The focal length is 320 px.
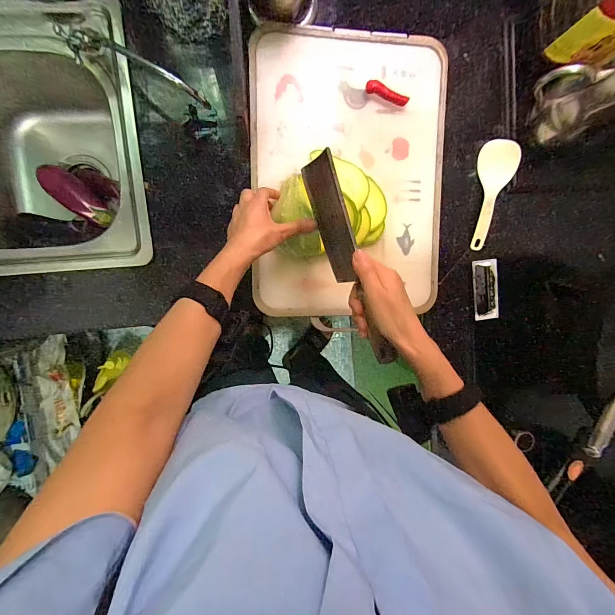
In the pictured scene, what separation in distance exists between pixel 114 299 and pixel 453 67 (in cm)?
68.9

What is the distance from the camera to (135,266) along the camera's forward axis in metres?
0.510

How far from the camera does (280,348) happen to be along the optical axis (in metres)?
1.293

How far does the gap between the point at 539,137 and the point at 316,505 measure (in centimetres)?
67.7

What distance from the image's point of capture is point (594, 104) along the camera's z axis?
0.446 meters

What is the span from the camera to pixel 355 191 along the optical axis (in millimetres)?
493

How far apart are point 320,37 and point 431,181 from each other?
0.921 ft

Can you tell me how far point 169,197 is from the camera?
509mm

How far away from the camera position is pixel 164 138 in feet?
1.640

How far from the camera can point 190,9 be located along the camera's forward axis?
0.467 m

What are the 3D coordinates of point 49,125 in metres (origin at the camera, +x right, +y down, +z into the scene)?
(-0.512, -0.360, 0.633)

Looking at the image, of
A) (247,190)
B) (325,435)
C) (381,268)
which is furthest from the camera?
(247,190)

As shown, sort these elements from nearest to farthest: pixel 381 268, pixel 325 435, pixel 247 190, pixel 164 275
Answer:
pixel 325 435
pixel 381 268
pixel 247 190
pixel 164 275

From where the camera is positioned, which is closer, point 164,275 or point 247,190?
point 247,190

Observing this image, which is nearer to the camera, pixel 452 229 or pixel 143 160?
pixel 143 160

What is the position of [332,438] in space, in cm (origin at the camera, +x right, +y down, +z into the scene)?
(1.9, 9.7, 23.7)

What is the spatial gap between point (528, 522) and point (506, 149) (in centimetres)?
57.3

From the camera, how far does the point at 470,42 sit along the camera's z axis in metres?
0.545

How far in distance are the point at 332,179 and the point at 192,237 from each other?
0.875 ft

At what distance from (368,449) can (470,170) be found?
1.760 ft

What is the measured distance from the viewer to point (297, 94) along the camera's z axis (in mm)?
500

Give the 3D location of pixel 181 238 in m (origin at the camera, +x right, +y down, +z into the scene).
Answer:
(-0.205, -0.112, 0.520)

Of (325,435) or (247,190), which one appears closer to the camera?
(325,435)
